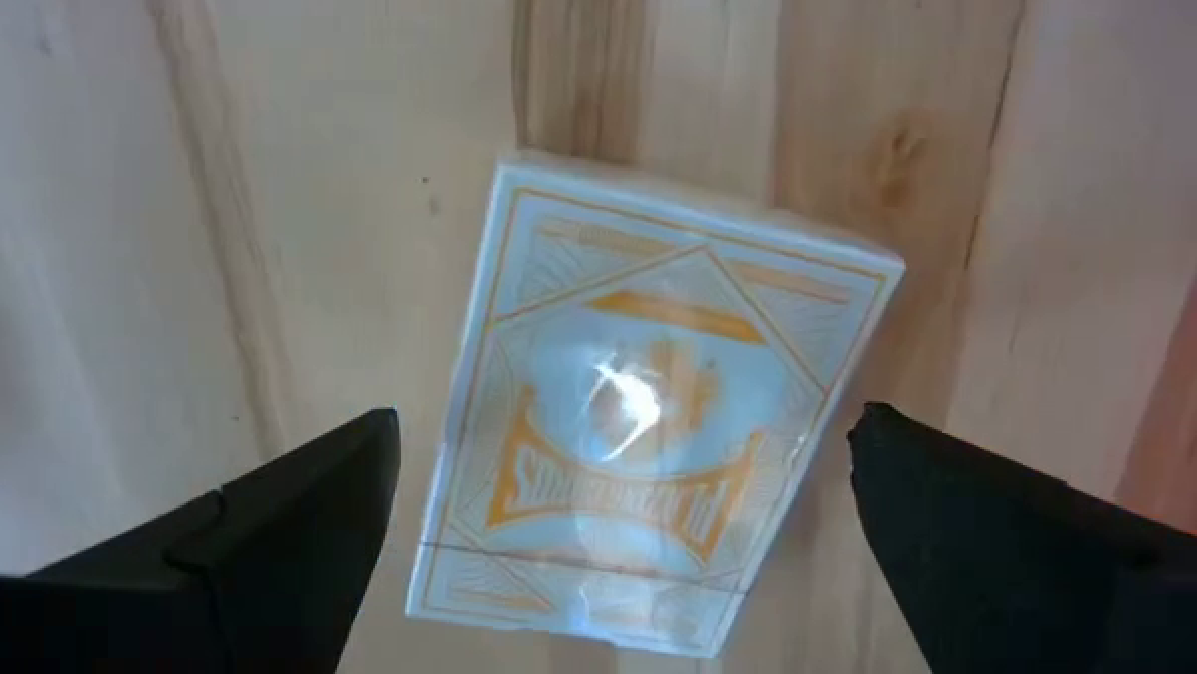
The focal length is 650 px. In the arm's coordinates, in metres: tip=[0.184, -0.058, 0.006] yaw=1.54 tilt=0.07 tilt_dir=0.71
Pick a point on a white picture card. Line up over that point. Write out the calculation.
White picture card: pixel (648, 414)
Going straight down, the gripper lands at: (621, 428)
Gap right in the picture ≈ 0.005 m
Gap up in the picture ≈ 0.003 m
Picture right, in the arm's axes = (cos(yaw), sin(yaw)) = (cos(1.54), sin(1.54)) = (0.031, 1.000)
Picture up, in the arm's axes = (-sin(yaw), cos(yaw)) = (-1.000, 0.031)
Move = gap right × picture right + gap up × picture up = 0.005 × (0.031, 1.000) + 0.003 × (-1.000, 0.031) = (-0.003, 0.005) m
Goal = tip + move = (0.184, -0.058) + (-0.003, 0.005) = (0.181, -0.053) m
Distance to move = √((-0.003)² + 0.005²) = 0.006 m
Lined up to begin with (within 0.02 m)? 0.006 < 0.02, so yes
